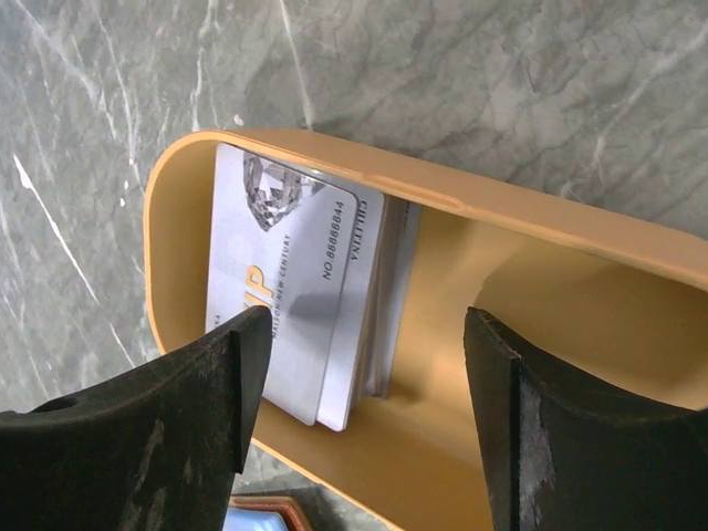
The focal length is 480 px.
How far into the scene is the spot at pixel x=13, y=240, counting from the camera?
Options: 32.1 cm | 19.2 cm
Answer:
32.1 cm
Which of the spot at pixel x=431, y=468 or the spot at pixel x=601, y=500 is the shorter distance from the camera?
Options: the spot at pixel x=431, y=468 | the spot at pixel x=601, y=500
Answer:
the spot at pixel x=601, y=500
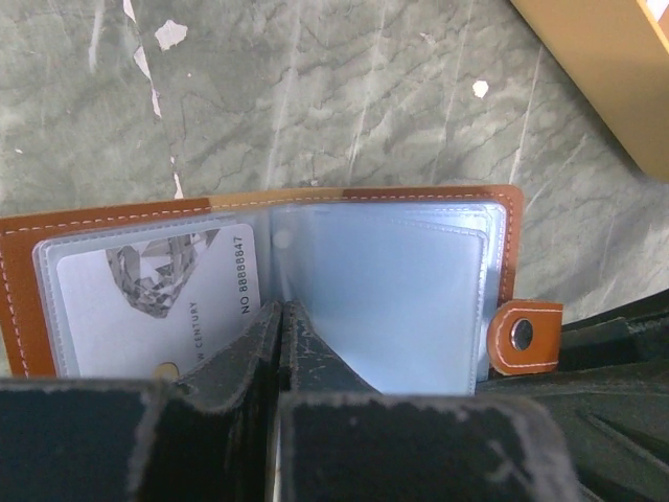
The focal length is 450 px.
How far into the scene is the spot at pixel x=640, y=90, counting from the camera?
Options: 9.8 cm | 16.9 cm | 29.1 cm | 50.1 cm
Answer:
16.9 cm
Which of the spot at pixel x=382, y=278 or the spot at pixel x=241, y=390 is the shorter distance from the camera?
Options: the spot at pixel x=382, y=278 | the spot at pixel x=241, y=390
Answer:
the spot at pixel x=241, y=390
